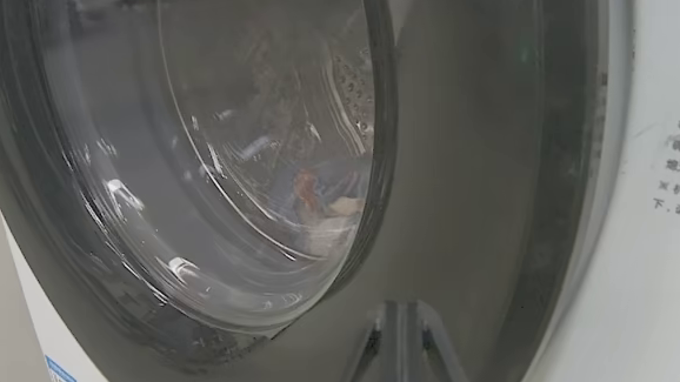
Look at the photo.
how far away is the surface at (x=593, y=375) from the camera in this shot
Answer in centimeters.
It's roughly 20.8cm from the lens.
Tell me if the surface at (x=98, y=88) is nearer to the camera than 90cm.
Yep.
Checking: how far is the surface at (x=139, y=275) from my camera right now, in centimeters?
Roughly 39.6cm.
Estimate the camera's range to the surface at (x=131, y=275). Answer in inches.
15.6in from the camera.
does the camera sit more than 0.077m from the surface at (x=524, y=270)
Yep.
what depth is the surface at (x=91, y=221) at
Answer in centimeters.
The camera is 41.1cm from the surface at (x=91, y=221).
